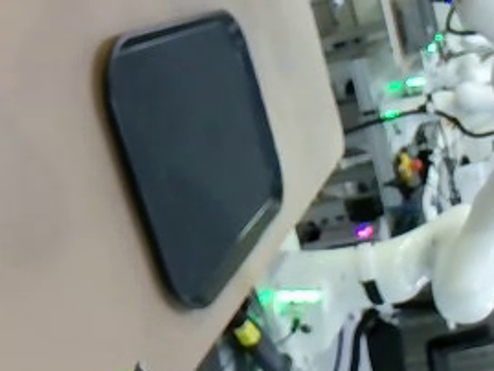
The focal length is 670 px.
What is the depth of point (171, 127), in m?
0.644
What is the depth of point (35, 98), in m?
0.465
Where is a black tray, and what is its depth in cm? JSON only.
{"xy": [193, 131], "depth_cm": 68.8}
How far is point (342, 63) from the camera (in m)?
2.880
